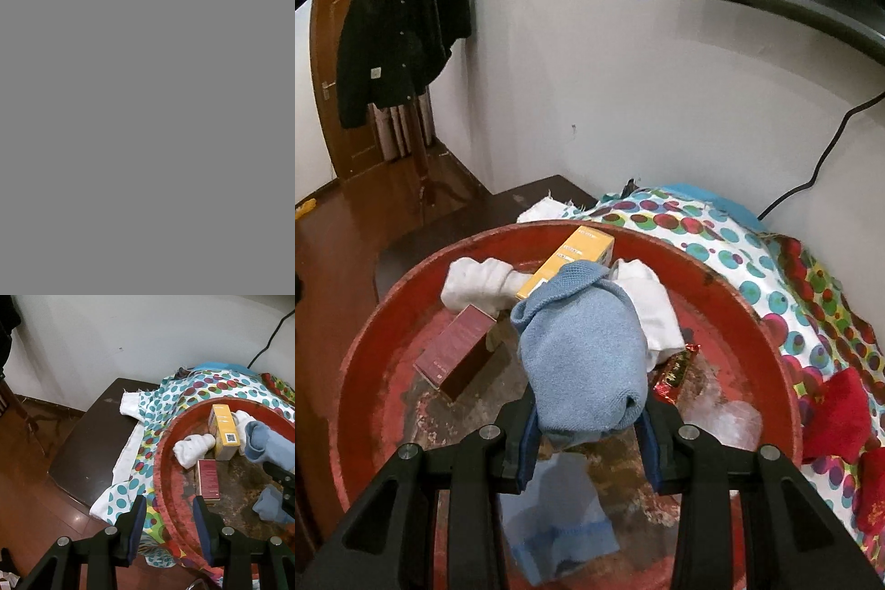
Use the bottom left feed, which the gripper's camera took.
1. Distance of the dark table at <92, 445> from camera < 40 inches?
Yes.
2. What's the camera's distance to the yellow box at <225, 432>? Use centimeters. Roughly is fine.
About 23 centimeters.
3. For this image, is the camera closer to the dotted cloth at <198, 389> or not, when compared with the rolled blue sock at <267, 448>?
No.
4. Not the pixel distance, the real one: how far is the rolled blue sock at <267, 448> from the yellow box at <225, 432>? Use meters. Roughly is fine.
About 0.08 meters.
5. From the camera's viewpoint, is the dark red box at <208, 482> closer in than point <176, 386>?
Yes.
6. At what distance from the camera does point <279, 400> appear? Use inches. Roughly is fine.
About 12 inches.
